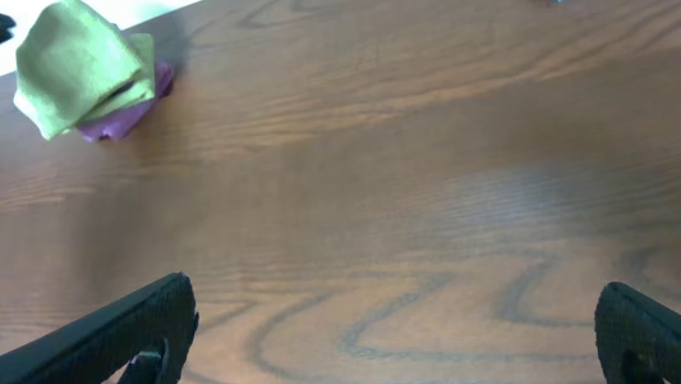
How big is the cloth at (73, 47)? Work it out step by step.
Physical size ≈ 15.7 cm
Opposite edges: (56, 3), (100, 115)
Size in pixels = sqrt((100 - 56)^2 + (115 - 3)^2) = 120 px
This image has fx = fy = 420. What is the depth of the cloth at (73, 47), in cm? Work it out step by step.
Depth = focal length * physical size / size in pixels = 420 * 15.7 / 120 = 55.0 cm
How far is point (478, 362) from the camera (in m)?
0.32
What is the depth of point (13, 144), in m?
0.70
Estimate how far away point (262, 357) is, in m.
0.38
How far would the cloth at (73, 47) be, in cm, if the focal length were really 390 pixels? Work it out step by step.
Depth = focal length * physical size / size in pixels = 390 * 15.7 / 120 = 51.0 cm
